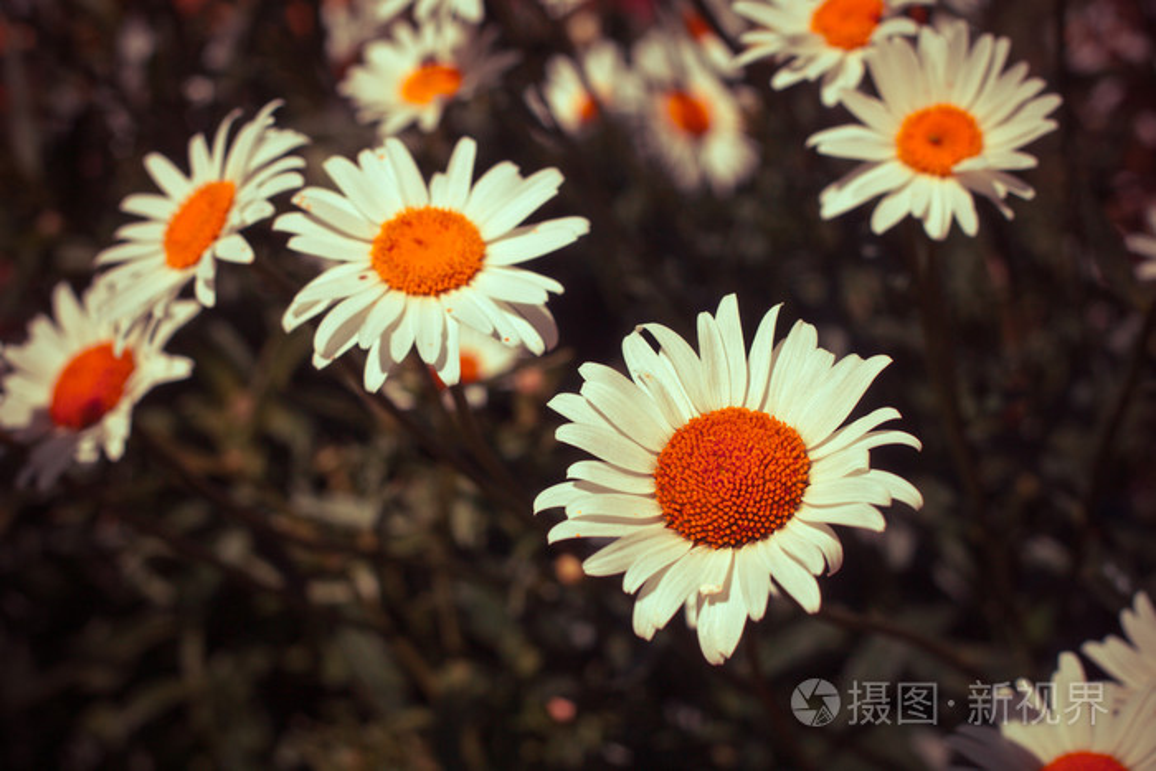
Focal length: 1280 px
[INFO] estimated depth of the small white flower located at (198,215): 27.4 centimeters
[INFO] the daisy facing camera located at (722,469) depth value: 23.3 centimeters
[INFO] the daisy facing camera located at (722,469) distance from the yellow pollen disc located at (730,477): 0.3 centimeters
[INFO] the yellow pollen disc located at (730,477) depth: 23.0 centimeters
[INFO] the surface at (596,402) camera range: 23.8 centimeters
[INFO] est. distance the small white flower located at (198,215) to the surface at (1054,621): 26.0 centimeters
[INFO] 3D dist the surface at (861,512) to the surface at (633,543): 4.1 centimeters
